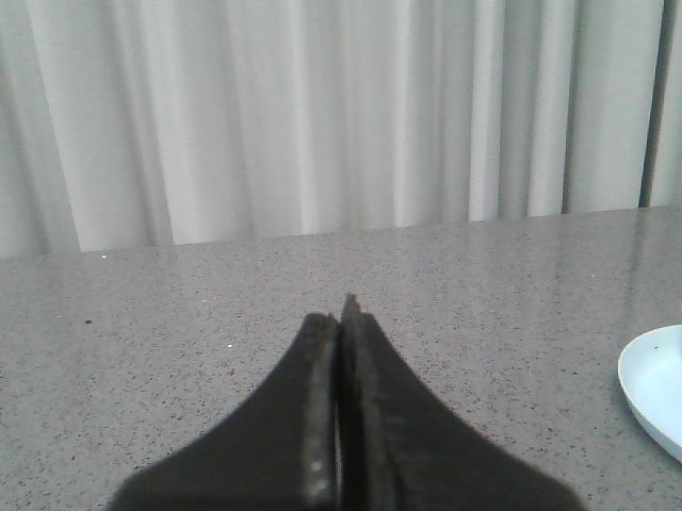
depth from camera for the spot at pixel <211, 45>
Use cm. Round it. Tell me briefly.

Maybe 67 centimetres.

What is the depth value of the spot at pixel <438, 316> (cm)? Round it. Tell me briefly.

50 centimetres or so.

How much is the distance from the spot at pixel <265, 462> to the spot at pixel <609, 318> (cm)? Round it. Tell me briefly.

50 centimetres

